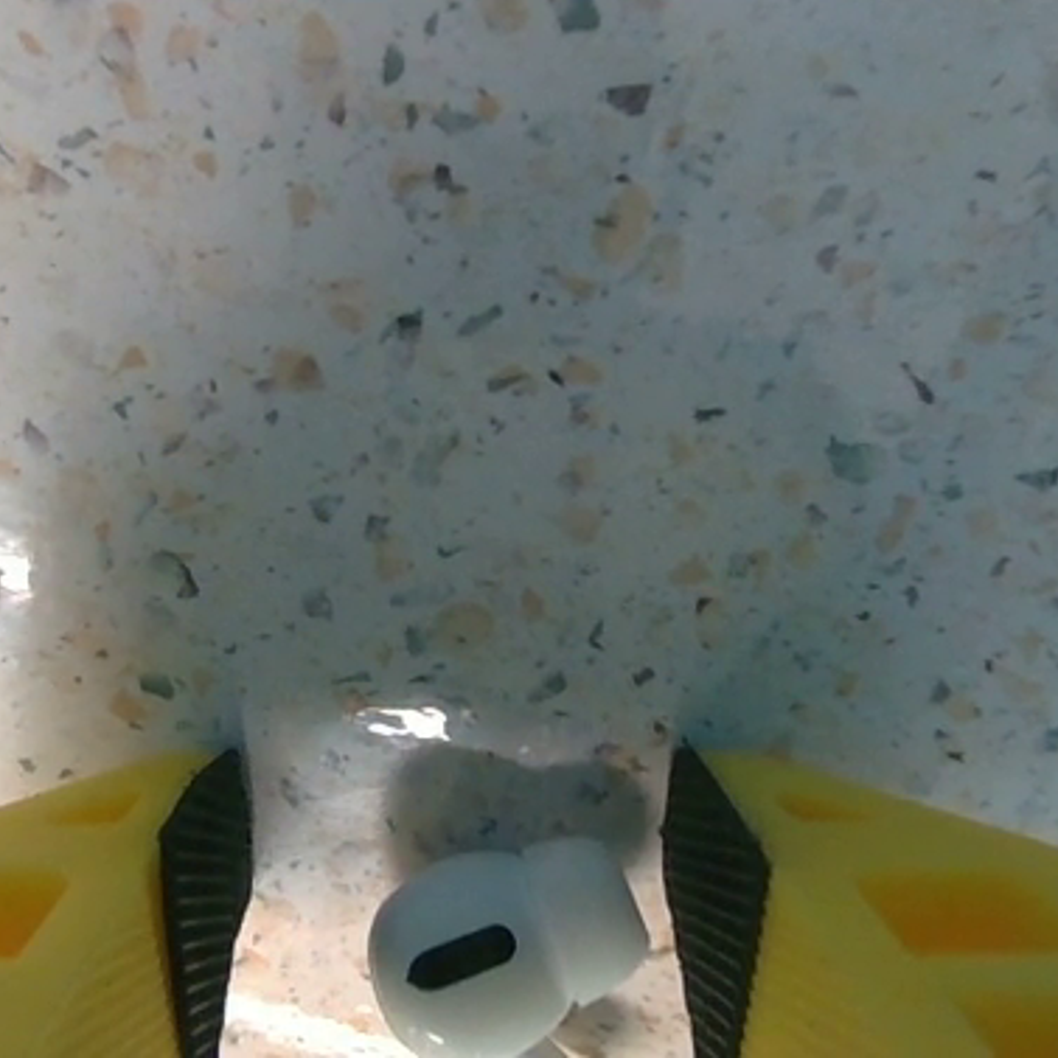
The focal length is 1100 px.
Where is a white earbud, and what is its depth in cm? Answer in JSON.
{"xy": [506, 944], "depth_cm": 8.6}
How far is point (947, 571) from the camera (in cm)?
8.6
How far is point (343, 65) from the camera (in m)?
0.07
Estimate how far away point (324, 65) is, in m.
0.07
